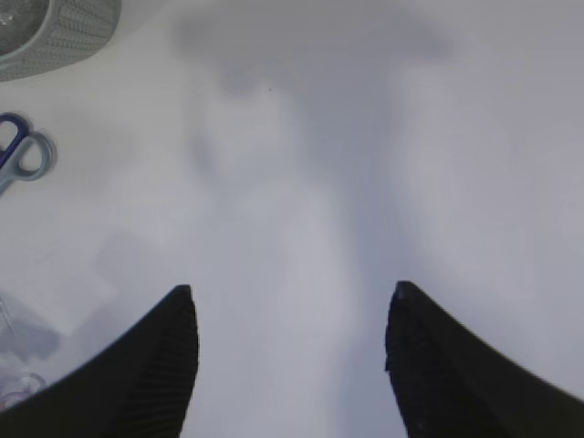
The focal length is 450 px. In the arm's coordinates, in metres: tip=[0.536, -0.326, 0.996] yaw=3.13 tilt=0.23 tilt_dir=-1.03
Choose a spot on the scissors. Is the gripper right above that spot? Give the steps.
Scissors: at (25, 139)
Spot straight below the gripper: (318, 175)
Offset right in the image: about -0.207 m
Offset up in the image: about 0.022 m
Image right, in the arm's axes = (cos(yaw), sin(yaw)) = (cos(3.13), sin(3.13)) = (-1.000, 0.012)
Image up, in the arm's axes = (-sin(yaw), cos(yaw)) = (-0.012, -1.000)
Move = offset right * image right + offset up * image up = -0.207 * (-1.000, 0.012) + 0.022 * (-0.012, -1.000) = (0.207, -0.024) m
Target = tip + move = (0.536, -0.326) + (0.207, -0.024) = (0.743, -0.350) m
Distance to move = sqrt(0.207^2 + (-0.024)^2) = 0.208 m
Lined up (within 0.02 m)? 0.208 >= 0.02, so no
